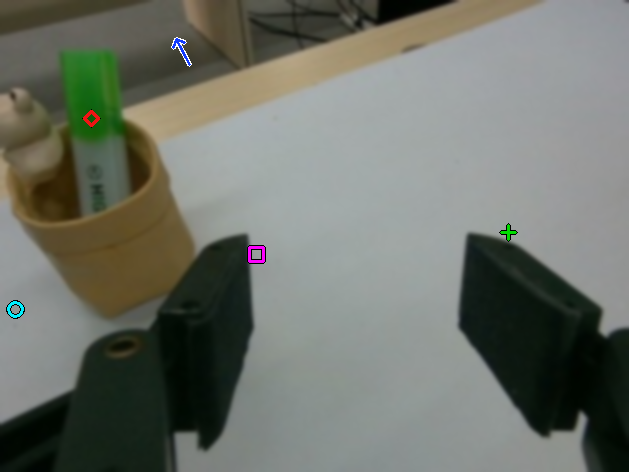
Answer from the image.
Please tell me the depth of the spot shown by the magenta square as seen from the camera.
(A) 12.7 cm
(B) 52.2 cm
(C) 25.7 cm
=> C
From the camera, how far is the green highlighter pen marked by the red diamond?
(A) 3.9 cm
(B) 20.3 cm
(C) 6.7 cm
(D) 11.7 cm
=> B
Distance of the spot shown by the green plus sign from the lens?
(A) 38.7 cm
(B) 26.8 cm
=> B
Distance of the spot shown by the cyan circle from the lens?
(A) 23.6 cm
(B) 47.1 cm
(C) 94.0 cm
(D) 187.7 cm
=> A
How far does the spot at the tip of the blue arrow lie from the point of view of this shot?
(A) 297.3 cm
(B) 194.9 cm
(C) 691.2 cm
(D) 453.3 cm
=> B
